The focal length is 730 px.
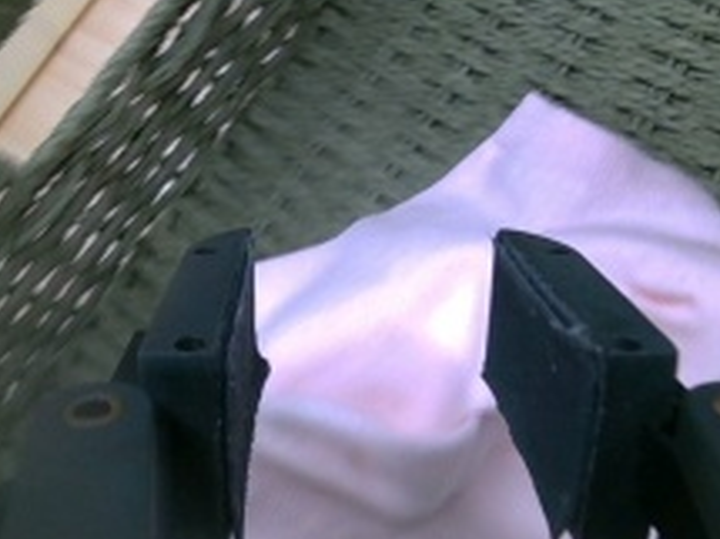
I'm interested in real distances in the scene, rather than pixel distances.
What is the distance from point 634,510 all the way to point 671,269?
0.093 metres

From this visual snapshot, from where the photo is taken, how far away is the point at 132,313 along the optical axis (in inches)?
8.88

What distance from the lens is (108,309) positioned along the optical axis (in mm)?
226

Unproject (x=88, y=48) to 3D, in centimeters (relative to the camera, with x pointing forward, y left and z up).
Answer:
(26.8, 10.4, 8.5)

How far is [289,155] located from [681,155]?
4.48 inches

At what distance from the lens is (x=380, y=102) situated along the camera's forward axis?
0.229 metres

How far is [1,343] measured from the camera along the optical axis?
0.196 m

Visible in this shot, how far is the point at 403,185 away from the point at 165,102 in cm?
7.3

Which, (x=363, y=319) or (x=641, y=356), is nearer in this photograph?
(x=641, y=356)

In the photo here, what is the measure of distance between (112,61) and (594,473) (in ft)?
0.487

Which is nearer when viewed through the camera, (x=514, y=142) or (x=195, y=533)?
(x=195, y=533)

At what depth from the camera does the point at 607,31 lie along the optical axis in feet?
0.718

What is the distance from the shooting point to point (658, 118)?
0.209 metres

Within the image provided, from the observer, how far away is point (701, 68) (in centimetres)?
21.0

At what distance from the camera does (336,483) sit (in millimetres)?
175

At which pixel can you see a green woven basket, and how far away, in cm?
(688, 58), 21.1 cm

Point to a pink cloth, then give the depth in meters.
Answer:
(674, 259), 0.162 meters

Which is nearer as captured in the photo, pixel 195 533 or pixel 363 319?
pixel 195 533

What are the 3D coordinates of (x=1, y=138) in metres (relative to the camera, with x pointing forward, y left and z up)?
(0.265, 0.136, 0.050)
